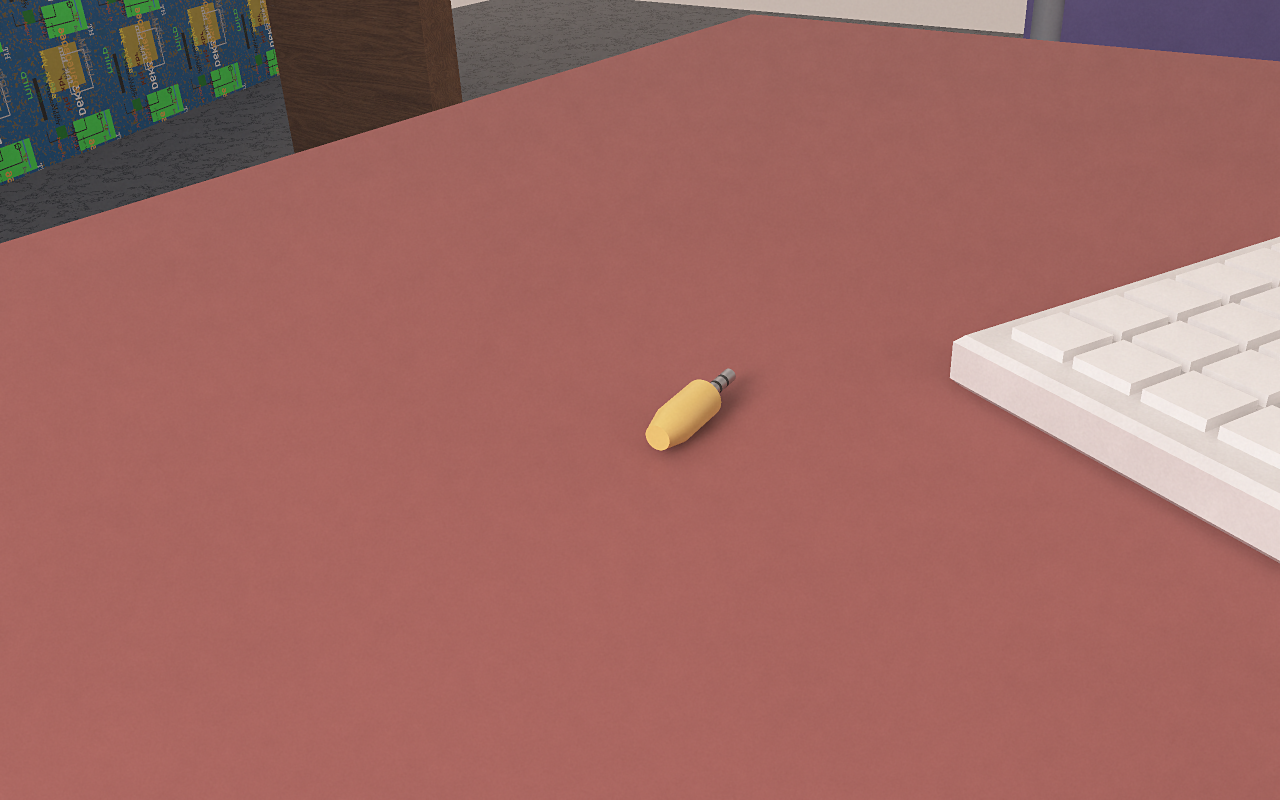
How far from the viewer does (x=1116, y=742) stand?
181 millimetres

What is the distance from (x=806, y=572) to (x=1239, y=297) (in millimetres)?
148

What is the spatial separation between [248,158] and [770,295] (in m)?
3.29

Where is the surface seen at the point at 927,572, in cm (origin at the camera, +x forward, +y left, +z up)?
(22.1, -5.5, -3.3)

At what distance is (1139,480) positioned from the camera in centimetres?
24.2

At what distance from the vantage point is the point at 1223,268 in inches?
11.89

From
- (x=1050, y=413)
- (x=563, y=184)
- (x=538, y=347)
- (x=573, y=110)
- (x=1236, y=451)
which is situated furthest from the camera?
(x=573, y=110)

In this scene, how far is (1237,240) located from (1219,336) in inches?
4.46

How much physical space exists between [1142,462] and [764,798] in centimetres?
11.8

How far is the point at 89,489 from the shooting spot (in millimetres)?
262

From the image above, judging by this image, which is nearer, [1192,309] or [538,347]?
[1192,309]

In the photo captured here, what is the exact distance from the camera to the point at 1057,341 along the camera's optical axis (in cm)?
26.9

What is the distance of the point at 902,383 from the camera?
29.0 centimetres

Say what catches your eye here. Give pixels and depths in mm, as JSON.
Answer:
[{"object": "plug", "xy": [687, 411], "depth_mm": 264}]

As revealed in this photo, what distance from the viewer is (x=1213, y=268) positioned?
302mm

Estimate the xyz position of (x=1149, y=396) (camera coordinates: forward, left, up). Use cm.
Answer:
(24.6, -10.9, 0.1)

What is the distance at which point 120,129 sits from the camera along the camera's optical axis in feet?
11.84

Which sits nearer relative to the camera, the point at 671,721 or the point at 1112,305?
the point at 671,721
